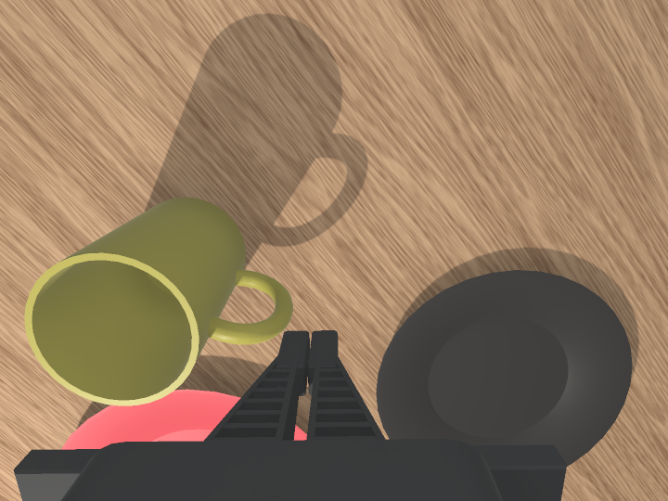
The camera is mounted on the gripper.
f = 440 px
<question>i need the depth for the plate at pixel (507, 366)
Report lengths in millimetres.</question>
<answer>315 millimetres.</answer>
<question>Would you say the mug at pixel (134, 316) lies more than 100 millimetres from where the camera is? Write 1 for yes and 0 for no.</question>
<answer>1</answer>
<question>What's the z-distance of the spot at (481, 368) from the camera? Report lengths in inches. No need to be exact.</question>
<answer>12 inches.</answer>
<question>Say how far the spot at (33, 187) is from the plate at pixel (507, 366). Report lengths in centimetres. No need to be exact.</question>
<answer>34 centimetres.</answer>
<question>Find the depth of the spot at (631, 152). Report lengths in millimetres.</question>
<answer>273 millimetres.</answer>
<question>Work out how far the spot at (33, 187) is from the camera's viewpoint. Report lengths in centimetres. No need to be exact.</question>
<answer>28 centimetres.</answer>
